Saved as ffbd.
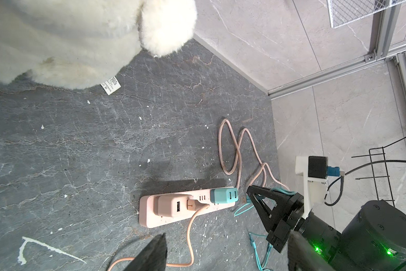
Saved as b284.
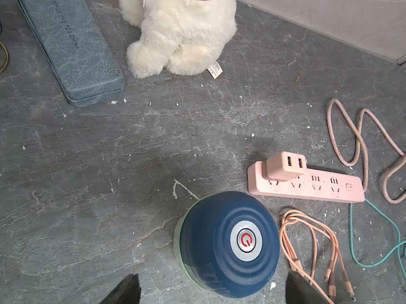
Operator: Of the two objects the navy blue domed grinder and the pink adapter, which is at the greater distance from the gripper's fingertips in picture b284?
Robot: The pink adapter.
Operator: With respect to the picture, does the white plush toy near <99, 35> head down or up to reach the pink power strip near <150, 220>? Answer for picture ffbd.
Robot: Down.
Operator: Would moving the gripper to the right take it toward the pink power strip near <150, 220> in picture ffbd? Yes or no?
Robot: No.
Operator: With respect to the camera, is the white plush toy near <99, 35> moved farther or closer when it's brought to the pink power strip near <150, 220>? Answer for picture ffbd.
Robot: Farther.
